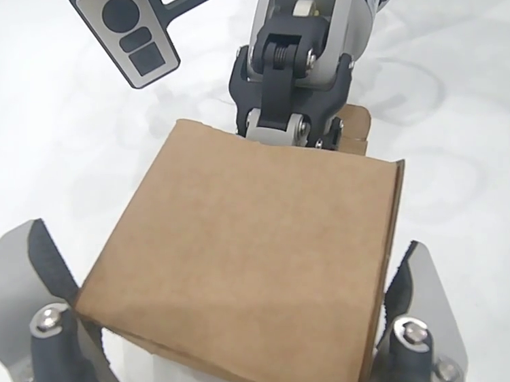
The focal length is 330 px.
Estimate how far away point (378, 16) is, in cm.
28.4
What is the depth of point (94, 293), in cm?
9.2
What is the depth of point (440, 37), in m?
0.264
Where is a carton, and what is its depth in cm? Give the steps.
Position in the image: (246, 264)
Edge pixels: (109, 236), (382, 291)
Span in the image = sqrt((382 - 109)^2 + (291 - 236)^2) = 278 px
True span: about 8.1 cm
Depth = focal length * true span / span in the image = 330 * 8.1 / 278 = 9.6 cm
